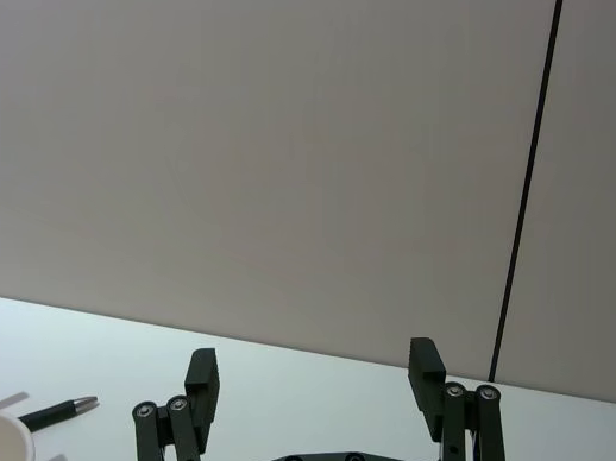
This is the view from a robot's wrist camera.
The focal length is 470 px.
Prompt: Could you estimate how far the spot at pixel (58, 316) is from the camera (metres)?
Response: 0.484

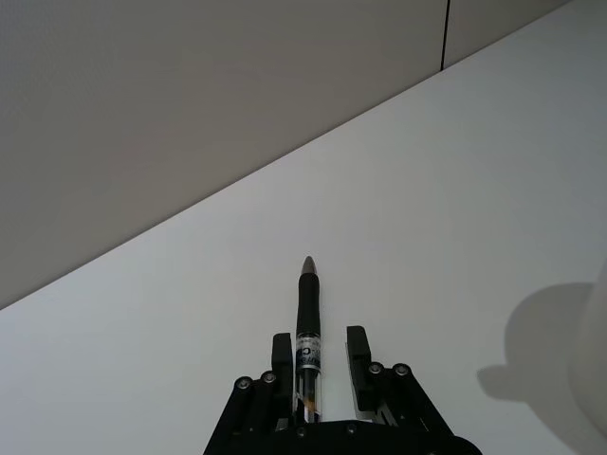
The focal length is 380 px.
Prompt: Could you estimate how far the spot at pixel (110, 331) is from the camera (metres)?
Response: 0.197

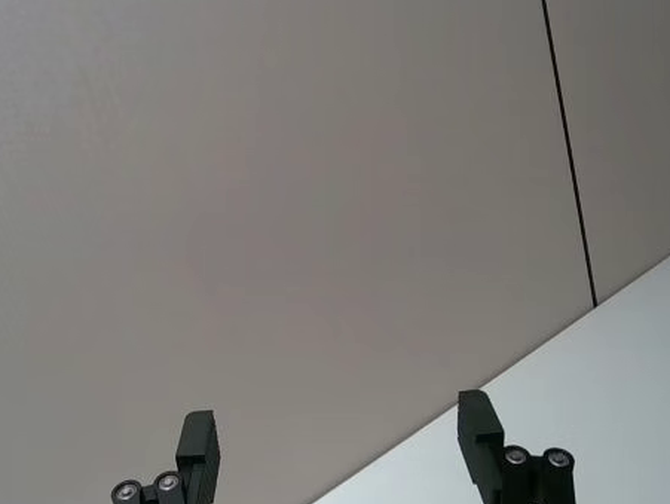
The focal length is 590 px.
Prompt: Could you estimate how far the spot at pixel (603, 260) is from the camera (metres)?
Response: 0.505

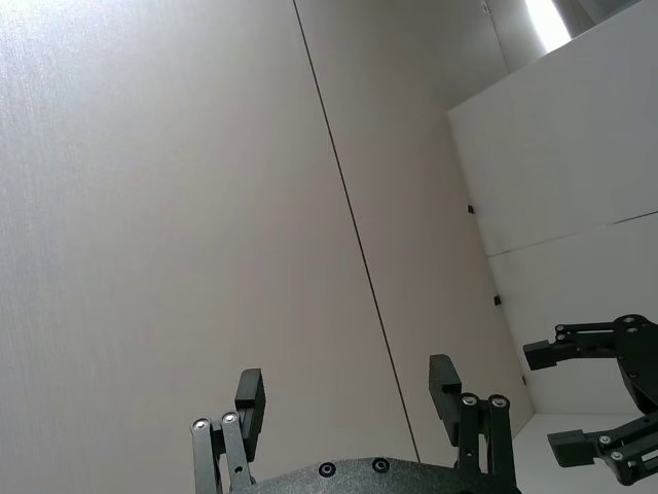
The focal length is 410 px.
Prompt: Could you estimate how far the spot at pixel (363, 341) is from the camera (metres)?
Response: 0.557

